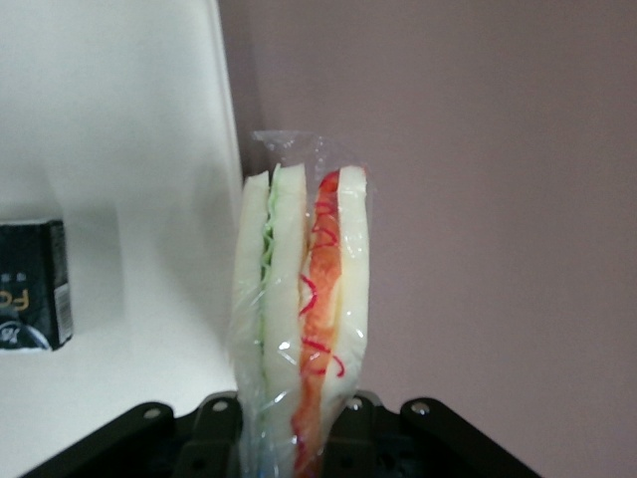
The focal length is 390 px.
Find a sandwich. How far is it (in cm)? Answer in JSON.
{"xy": [302, 324], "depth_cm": 12.0}
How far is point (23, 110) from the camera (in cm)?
22.2
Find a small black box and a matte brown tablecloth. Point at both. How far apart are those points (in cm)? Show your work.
Small black box: at (32, 284), depth ~ 20.7 cm
Matte brown tablecloth: at (498, 199), depth ~ 30.5 cm
Gap across the image ~ 30.4 cm
Depth gap = 30.5 - 20.7 = 9.8 cm
Total distance = sqrt(gap across the image**2 + depth gap**2) = sqrt(30.4**2 + 9.8**2) = 31.9 cm
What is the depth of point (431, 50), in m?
0.28
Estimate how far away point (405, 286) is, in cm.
29.4
